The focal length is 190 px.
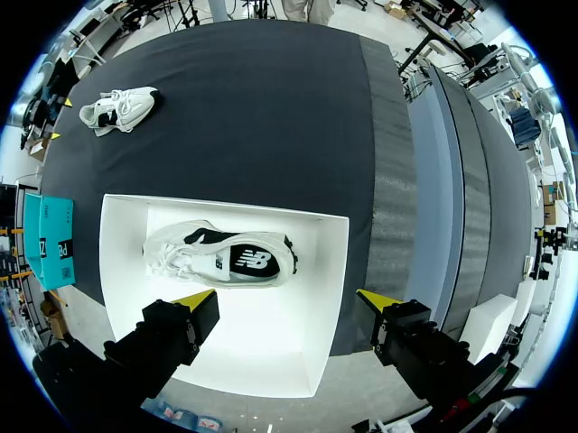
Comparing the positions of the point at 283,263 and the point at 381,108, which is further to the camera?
the point at 381,108

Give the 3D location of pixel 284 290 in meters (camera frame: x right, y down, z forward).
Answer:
(-0.005, 0.135, 0.353)

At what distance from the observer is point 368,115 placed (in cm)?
37.6

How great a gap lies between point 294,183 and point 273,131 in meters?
0.12

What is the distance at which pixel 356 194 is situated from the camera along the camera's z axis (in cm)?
37.0

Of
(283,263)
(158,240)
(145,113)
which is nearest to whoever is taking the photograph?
(283,263)

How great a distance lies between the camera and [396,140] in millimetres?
382

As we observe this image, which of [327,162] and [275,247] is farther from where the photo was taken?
[327,162]

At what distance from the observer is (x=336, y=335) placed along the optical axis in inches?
14.42

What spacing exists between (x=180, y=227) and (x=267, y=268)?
17.5cm

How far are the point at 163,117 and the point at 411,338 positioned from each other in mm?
541

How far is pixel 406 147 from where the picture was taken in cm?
38.5

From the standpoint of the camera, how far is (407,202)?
0.38 meters

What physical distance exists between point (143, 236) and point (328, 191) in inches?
15.83

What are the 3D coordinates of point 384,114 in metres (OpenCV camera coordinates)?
(0.243, -0.269, 0.380)

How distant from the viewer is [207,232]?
297 mm

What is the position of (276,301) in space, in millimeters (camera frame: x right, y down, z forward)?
(-21, 158, 351)

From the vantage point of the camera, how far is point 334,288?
23.9 centimetres

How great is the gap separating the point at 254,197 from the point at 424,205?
1.951ft

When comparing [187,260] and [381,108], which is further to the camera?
[381,108]

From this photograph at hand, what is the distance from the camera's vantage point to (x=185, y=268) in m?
0.26

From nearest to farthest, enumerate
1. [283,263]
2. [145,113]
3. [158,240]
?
[283,263]
[158,240]
[145,113]

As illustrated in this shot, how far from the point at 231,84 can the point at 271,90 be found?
100 mm
